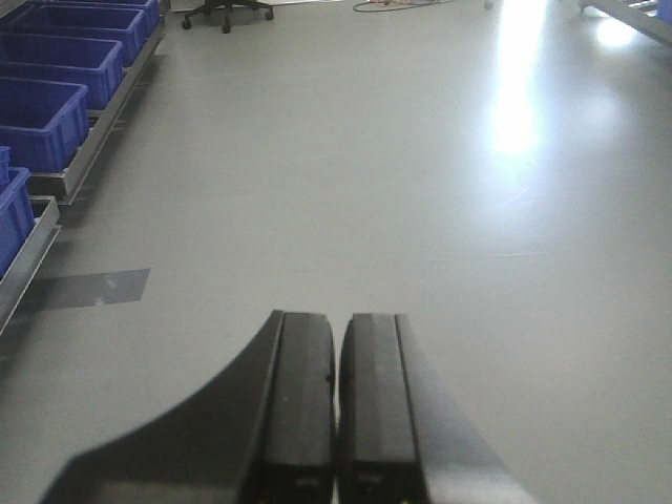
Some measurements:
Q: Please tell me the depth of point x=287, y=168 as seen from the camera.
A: 1993 mm.
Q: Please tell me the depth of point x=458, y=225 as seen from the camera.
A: 1615 mm.
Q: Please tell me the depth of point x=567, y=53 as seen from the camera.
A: 2694 mm.
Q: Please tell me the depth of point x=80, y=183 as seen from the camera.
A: 1714 mm.
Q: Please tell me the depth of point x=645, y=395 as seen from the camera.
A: 1093 mm.
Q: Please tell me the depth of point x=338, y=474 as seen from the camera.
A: 82 mm.
